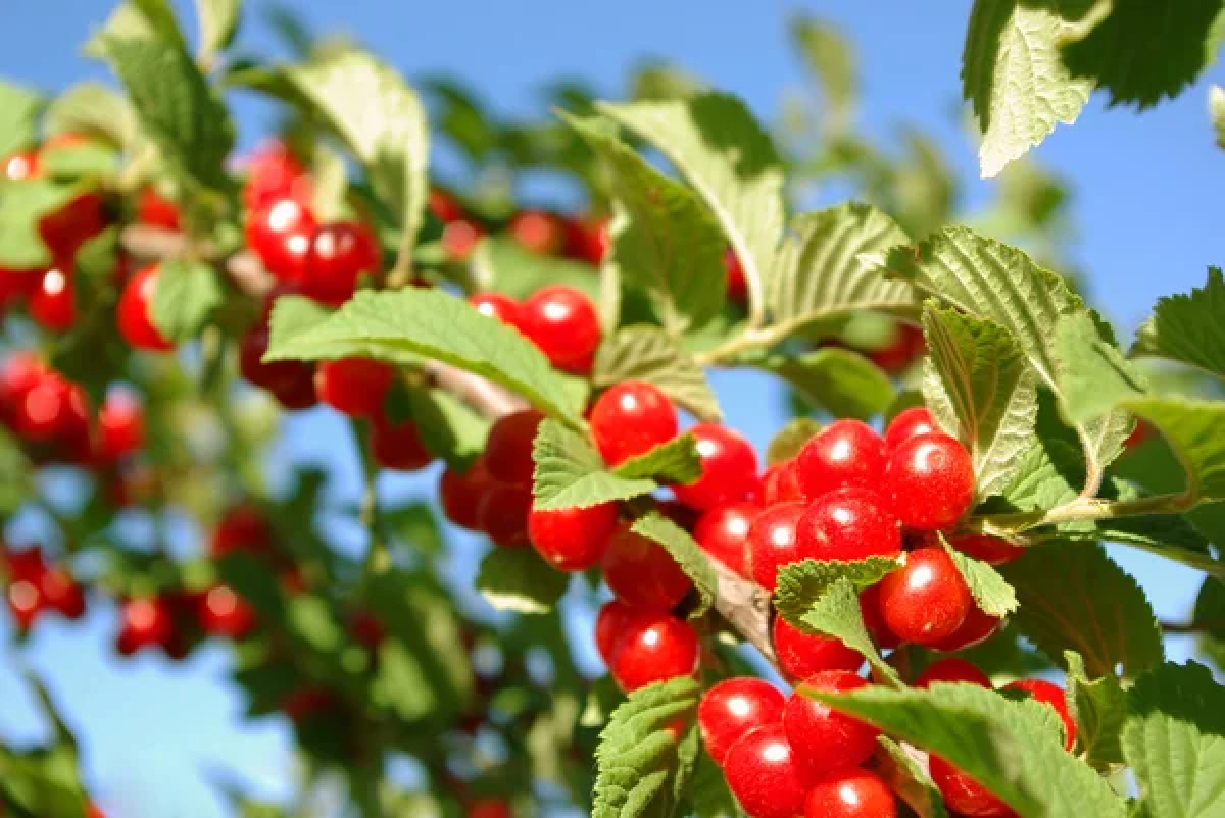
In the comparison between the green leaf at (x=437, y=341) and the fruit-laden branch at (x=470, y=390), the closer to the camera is the green leaf.
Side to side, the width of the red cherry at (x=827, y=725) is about 1.1 centimeters.
